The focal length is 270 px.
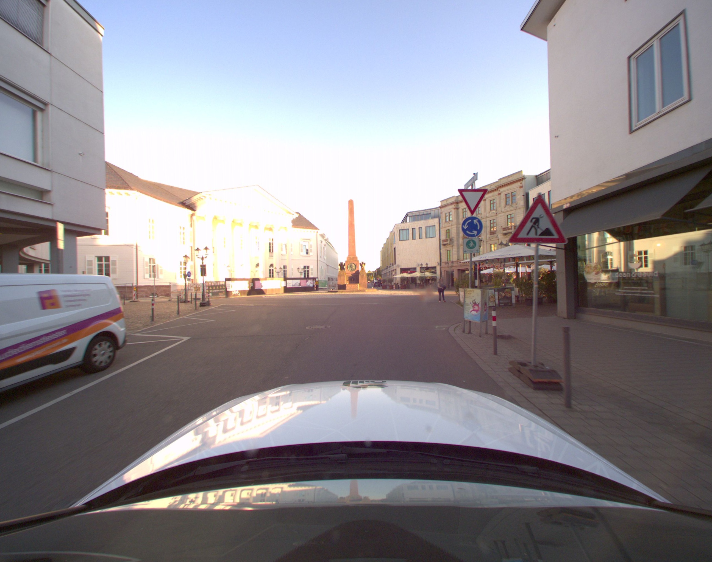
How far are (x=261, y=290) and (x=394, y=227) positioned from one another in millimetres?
34574

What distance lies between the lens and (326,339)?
689 centimetres

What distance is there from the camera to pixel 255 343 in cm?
661

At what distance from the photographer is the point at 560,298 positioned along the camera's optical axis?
32.0 feet

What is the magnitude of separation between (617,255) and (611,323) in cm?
4394

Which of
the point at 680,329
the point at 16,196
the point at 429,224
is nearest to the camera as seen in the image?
the point at 680,329

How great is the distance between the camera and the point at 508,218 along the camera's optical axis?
41.4 metres

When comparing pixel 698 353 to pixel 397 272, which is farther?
pixel 397 272

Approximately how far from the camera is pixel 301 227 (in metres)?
58.0

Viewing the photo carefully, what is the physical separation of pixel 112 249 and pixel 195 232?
11.1 metres

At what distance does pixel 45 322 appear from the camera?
399cm

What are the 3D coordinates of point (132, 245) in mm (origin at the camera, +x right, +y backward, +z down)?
(-27745, -32374, -4108)

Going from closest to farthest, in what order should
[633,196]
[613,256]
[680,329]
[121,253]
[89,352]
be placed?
[89,352] → [680,329] → [633,196] → [121,253] → [613,256]

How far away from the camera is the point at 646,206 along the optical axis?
248 inches

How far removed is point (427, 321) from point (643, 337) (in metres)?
5.40

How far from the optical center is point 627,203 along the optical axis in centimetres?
704

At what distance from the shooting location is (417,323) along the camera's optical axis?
9.21 m

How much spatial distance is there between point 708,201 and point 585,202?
4.14m

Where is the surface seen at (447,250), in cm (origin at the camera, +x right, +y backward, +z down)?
(1725, -5284, -559)

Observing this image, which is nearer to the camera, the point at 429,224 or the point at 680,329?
the point at 680,329

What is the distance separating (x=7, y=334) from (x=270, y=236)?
5143 centimetres

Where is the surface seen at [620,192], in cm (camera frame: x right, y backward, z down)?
(745, -766, -248)

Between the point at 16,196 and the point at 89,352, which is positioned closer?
the point at 89,352
